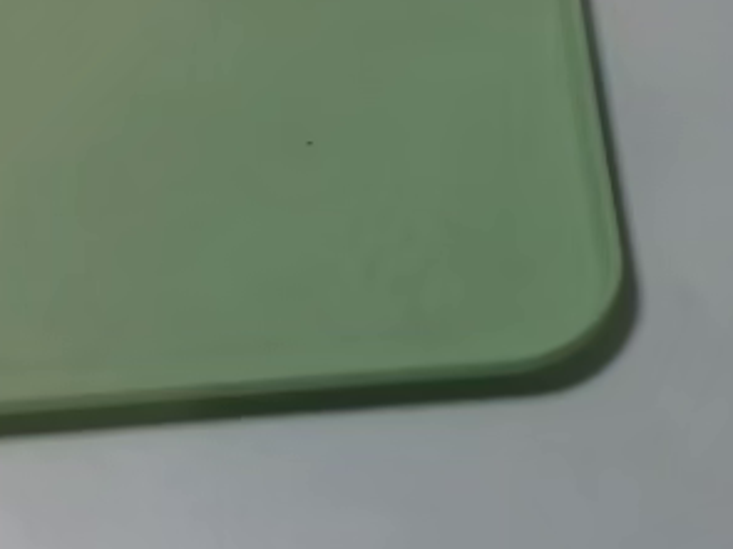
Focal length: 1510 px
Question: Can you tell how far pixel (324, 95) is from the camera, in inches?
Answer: It's roughly 18.0in from the lens.

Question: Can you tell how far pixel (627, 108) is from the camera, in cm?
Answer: That's 45.0cm.

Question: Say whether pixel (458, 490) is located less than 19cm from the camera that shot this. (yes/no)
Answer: no

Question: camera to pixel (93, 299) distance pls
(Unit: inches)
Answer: Depth: 16.6in.

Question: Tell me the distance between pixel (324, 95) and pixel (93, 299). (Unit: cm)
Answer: Estimated: 9.3cm.

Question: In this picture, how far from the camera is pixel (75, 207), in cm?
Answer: Maybe 44.0cm.

